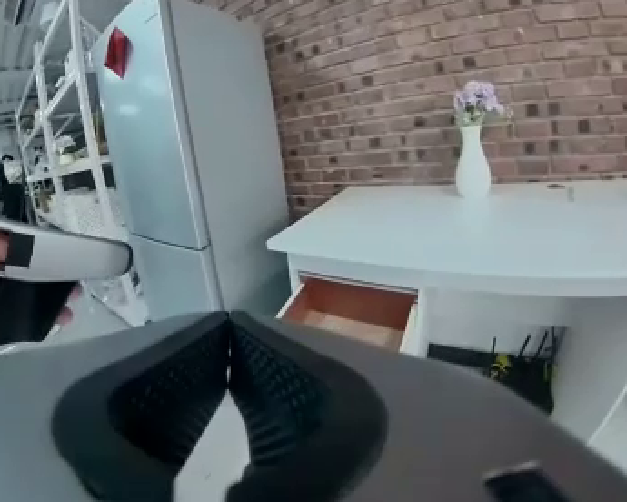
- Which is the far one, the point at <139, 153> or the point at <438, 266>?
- Probably the point at <139, 153>.
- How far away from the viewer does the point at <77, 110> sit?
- 121.3 cm from the camera.
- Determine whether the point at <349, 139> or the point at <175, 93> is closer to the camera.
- It's the point at <175, 93>.
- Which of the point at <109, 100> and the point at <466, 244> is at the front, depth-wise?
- The point at <466, 244>, I think.
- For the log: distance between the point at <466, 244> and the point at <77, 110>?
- approx 216.0 cm
